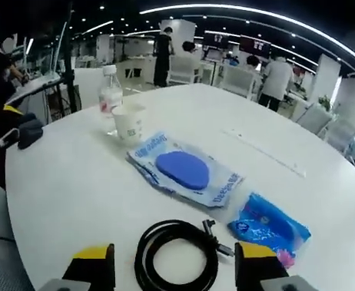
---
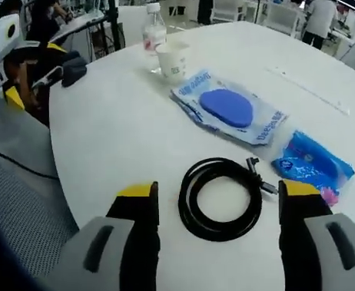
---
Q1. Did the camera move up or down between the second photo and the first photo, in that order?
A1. Up

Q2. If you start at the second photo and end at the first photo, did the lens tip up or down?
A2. Up

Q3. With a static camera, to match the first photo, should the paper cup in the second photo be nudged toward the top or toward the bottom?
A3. Toward the bottom

